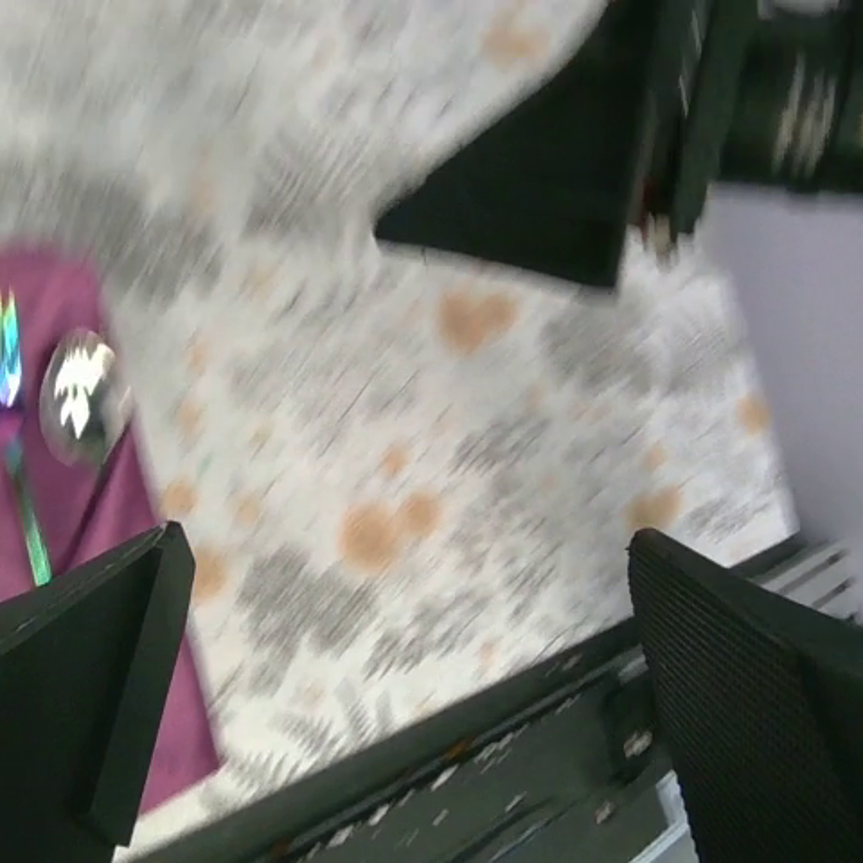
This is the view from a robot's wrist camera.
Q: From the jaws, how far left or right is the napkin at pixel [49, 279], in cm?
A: 16.8 cm left
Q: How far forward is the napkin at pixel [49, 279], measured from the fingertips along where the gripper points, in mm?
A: 205 mm
